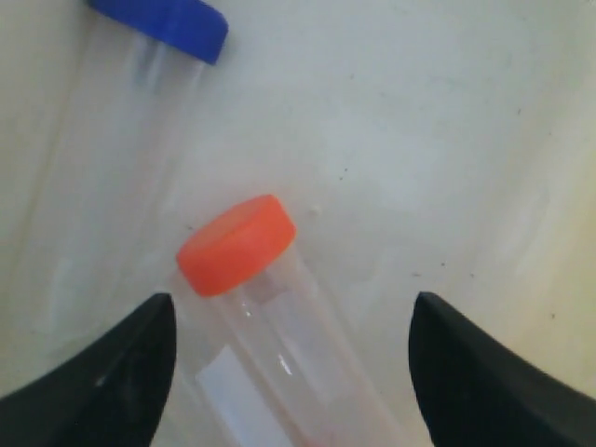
Question: Can you tell how far pixel (165, 333) is from the camera?
a. 54 millimetres
b. 105 millimetres
Answer: b

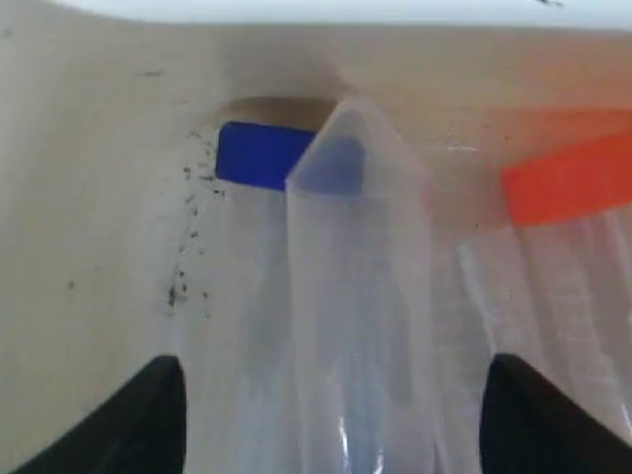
Question: Can you tell how far pixel (205, 439) is from the camera?
a. 469 millimetres
b. 181 millimetres
c. 291 millimetres
Answer: b

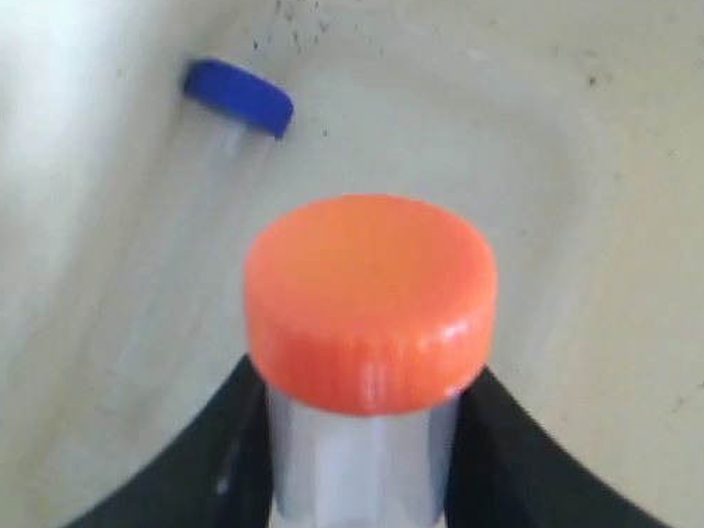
Question: Can you tell how far pixel (109, 452) is from the camera?
a. 745 millimetres
b. 422 millimetres
c. 135 millimetres
d. 239 millimetres
Answer: d

